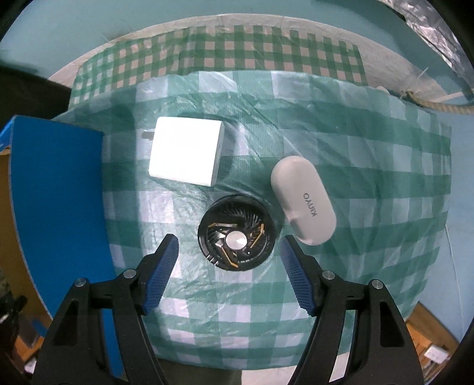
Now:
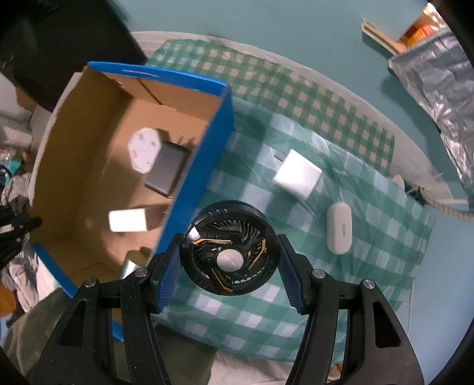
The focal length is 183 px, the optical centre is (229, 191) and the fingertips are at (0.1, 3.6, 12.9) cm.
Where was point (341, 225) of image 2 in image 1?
[303, 199]
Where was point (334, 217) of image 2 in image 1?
[283, 191]
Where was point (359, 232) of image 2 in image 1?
[349, 188]
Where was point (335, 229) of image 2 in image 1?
[293, 212]
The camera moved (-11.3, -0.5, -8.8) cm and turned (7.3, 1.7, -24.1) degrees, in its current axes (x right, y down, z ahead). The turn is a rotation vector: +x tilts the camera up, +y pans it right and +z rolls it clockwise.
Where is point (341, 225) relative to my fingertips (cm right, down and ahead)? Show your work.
Match in image 1: (303, 199)
Lens distortion: too large to triangulate
Estimated depth ≈ 21.1 cm
Right of the camera ≈ 15.2 cm
Down from the camera ≈ 4.6 cm
Offset = (right, down, depth) − fingertips = (15.2, 4.6, 21.1) − (0.1, 3.6, 12.9) = (15.1, 1.0, 8.2) cm
Between the fingers? no
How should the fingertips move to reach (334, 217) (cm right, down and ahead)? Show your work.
Match in image 1: (283, 191)
Lens distortion: too large to triangulate
Estimated depth ≈ 21.5 cm
Right of the camera ≈ 14.1 cm
Down from the camera ≈ 3.5 cm
Offset = (right, down, depth) − fingertips = (14.1, 3.5, 21.5) − (0.1, 3.6, 12.9) = (14.0, -0.1, 8.6) cm
Between the fingers? no
